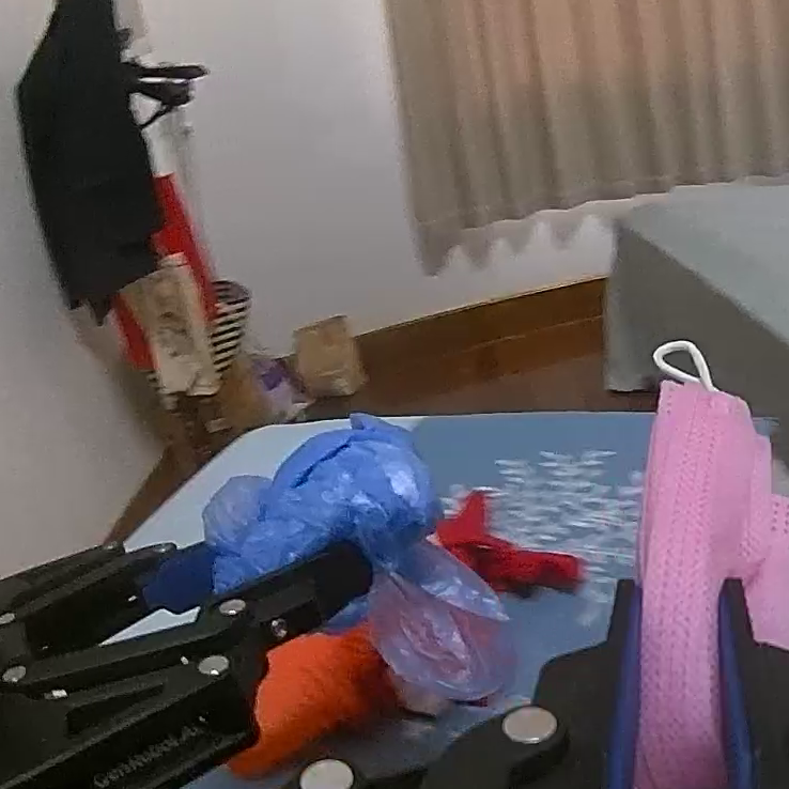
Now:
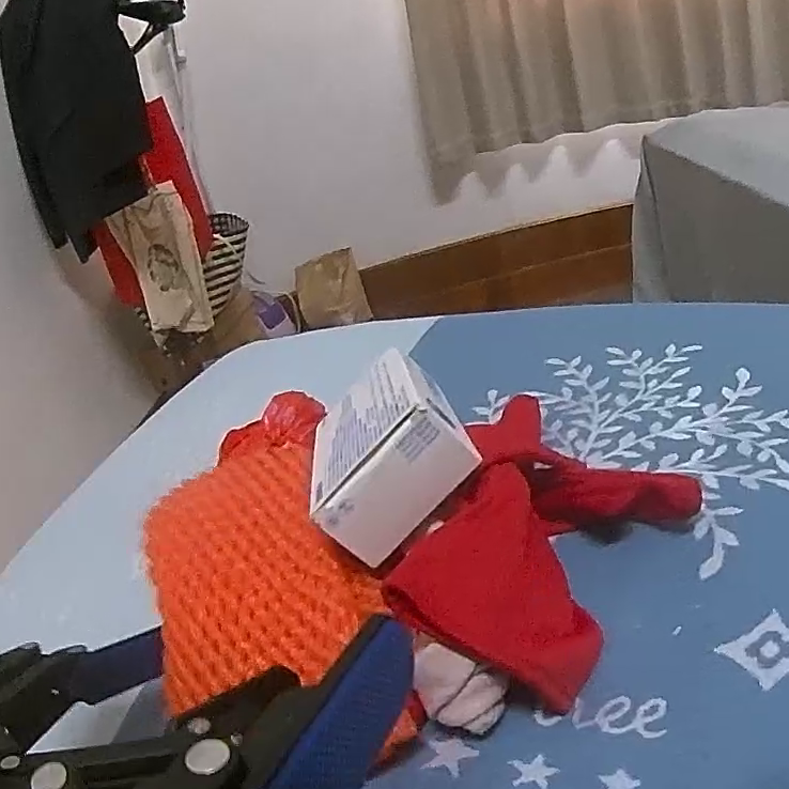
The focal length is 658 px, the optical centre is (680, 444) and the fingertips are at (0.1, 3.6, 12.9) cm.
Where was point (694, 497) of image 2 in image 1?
[580, 571]
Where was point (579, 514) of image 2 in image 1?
[509, 580]
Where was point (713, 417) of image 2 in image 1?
[610, 510]
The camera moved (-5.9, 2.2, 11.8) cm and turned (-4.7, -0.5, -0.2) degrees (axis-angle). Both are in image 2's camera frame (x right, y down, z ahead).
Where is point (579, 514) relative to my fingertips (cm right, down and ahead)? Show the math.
In image 1: (509, 580)
Lens distortion: too large to triangulate
Depth ≈ 26.2 cm
Right of the camera = (x − centre x) × depth / focal length = (579 − 680) × 26.2 / 658 = -4.0 cm
Down from the camera = (y − centre y) × depth / focal length = (514 − 444) × 26.2 / 658 = 2.8 cm
From the fingertips = (right, down, depth) − fingertips = (-4.0, 2.8, 26.2) − (0.1, 3.6, 12.9) = (-4.1, -0.8, 13.3) cm
Would the fingertips close on that exact spot? no
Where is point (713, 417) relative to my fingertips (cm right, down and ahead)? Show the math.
In image 1: (610, 510)
Lens distortion: small
With the camera's turn undone = (610, 510) rotated by (4.7, 0.5, 0.2) degrees = (616, 456)
Parallax in x = 616 − 713 = -97 px
Pixels from centre = 616 − 680 = -64 px
Depth = (focal length × move right − pixels from centre × move ahead) / parallax = (658 × (-5.9) − (-64) × 11.8) / (-97) = (-3882.2 − (-755.2)) / (-97) = -3127 / (-97) = 32.2 cm
Right of the camera = (x − centre x) × depth / focal length = (713 − 680) × 32.2 / 658 = 1.6 cm
Down from the camera = (y − centre y) × depth / focal length = (417 − 444) × 32.2 / 658 = -1.3 cm
From the fingertips = (right, down, depth) − fingertips = (1.6, -1.3, 32.2) − (0.1, 3.6, 12.9) = (1.5, -4.9, 19.3) cm
Would the fingertips close on that exact spot? no
